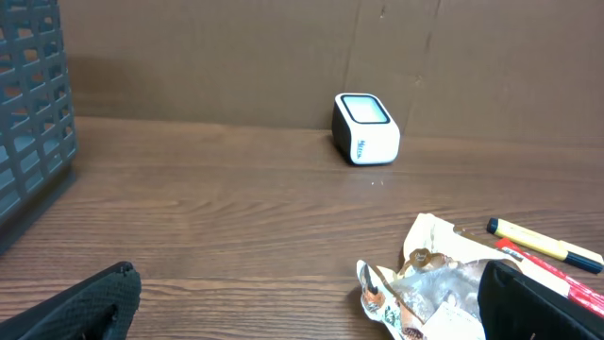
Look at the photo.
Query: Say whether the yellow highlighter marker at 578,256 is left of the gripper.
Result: no
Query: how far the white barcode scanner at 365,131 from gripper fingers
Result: The distance from the fingertips to the white barcode scanner at 365,131 is 41.5 cm.
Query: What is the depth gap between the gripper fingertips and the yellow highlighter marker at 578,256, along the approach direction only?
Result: Looking down the gripper's axis, the fingertips are behind the yellow highlighter marker at 578,256 by 20.1 cm.
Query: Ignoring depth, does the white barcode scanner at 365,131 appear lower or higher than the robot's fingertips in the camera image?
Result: In the camera image, the white barcode scanner at 365,131 appears higher than the robot's fingertips.
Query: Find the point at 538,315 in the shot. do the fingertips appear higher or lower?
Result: The fingertips are higher in the shot.
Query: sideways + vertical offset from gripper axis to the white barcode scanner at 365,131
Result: The in-plane displacement from the gripper axis to the white barcode scanner at 365,131 amounts to 9.7 cm right and 8.6 cm down.
